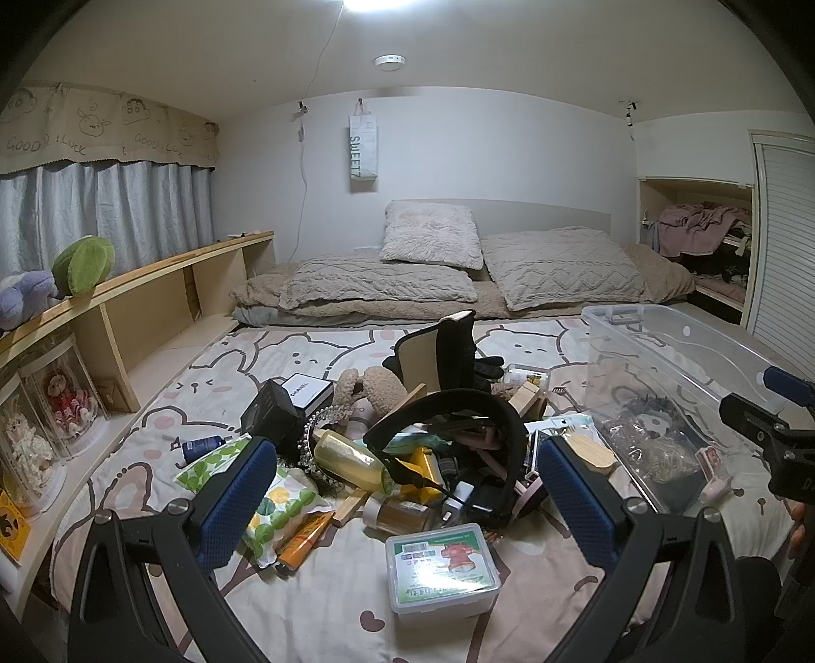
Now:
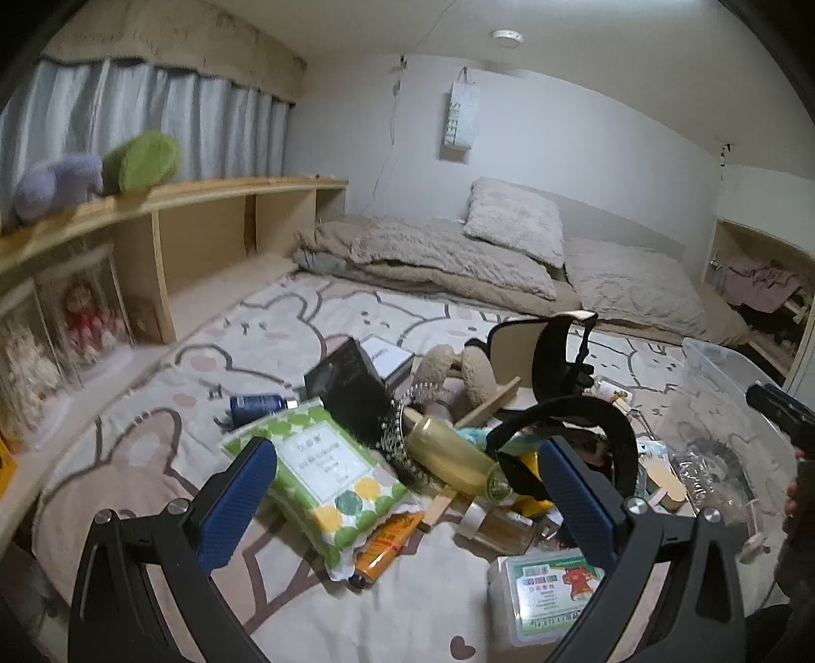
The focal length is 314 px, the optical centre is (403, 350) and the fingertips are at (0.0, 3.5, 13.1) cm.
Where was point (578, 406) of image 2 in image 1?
[449, 401]
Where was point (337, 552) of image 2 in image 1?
[259, 545]
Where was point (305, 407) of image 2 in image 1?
[235, 441]
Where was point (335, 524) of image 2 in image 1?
[255, 522]
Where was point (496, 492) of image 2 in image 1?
[387, 486]
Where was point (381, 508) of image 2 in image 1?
[291, 509]
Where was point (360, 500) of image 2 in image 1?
[274, 504]
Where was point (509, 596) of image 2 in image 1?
[391, 570]
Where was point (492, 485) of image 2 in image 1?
[385, 481]
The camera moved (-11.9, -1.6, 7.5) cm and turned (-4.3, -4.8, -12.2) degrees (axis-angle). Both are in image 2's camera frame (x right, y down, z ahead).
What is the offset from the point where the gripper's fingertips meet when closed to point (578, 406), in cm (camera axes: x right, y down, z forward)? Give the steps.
Same point in image 1: (449, 401)
Lens distortion: too large to triangulate
Estimated depth ≈ 31.0 cm
Right of the camera ≈ 19.6 cm
Down from the camera ≈ 6.3 cm
Offset = (right, down, depth) - fingertips = (19.6, 6.3, 31.0) - (0.0, 3.5, 13.1) = (19.6, 2.8, 17.9) cm
Would the fingertips close on that exact spot? no
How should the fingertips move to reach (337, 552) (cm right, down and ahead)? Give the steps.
Same point in image 1: (259, 545)
Lens distortion: too large to triangulate
Estimated depth ≈ 22.3 cm
Right of the camera ≈ -5.7 cm
Down from the camera ≈ 17.2 cm
Offset = (right, down, depth) - fingertips = (-5.7, 17.2, 22.3) - (0.0, 3.5, 13.1) = (-5.7, 13.7, 9.2) cm
Would the fingertips close on that exact spot? no
